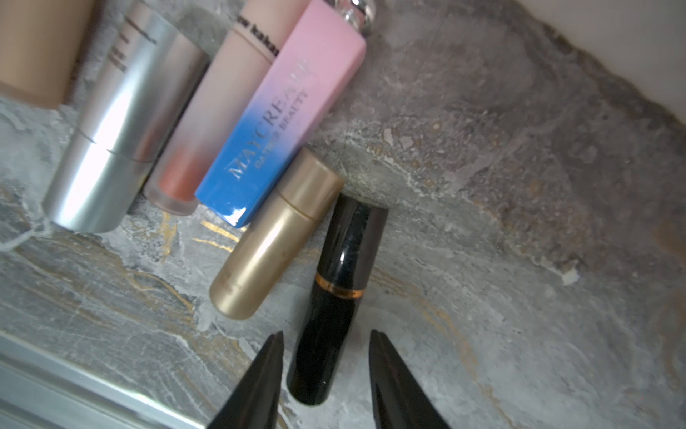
the gold tube at <274, 237>–the pink-and-blue stick at <281, 122> distance (cm) ... 3.7
estimated width of the gold tube at <274, 237> (cm) ... 2.0
the peach tube at <223, 111> → the silver tube at <118, 122> length (cm) ... 3.5
real length of the gold tube at <274, 237> (cm) ... 6.4
